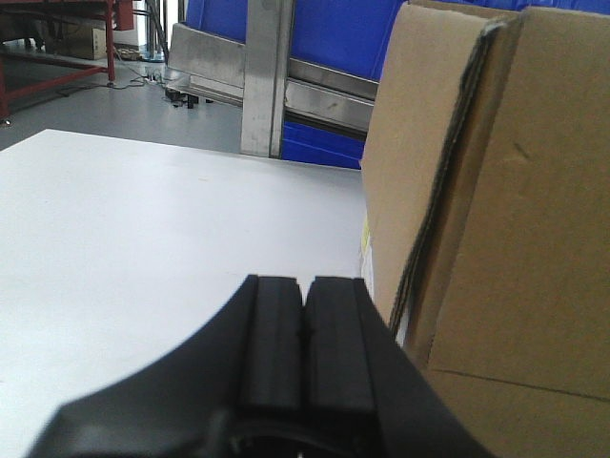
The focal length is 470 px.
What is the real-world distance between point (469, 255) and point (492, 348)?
0.043 metres

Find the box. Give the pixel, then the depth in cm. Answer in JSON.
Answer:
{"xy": [496, 211], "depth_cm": 15.8}

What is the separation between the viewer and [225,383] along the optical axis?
0.070 m

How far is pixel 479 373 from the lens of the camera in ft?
0.612

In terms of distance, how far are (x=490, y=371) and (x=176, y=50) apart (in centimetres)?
67.1

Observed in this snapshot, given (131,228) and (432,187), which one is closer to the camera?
(432,187)

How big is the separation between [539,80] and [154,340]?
0.310 metres

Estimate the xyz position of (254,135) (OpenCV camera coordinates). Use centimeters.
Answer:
(-6.3, -10.9, 72.7)

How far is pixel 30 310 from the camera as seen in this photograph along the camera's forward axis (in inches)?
14.40

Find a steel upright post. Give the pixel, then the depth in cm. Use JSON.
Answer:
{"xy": [266, 76], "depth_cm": 69.0}

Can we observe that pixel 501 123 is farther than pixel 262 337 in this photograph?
Yes

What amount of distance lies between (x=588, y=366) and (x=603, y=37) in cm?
12.1

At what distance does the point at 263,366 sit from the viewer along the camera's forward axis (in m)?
0.079

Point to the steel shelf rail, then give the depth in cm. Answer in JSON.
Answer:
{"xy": [323, 95], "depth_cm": 71.4}

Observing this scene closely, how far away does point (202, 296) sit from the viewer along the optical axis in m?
0.408

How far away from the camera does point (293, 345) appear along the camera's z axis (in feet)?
0.280

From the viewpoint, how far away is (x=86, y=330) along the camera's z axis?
35.3cm

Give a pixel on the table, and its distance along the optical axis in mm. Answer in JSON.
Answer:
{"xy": [143, 239], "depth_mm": 481}

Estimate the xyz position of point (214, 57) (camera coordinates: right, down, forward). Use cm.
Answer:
(-12.1, -22.6, 71.7)

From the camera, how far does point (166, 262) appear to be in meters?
0.447

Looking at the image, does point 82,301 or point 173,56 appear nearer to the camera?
point 82,301
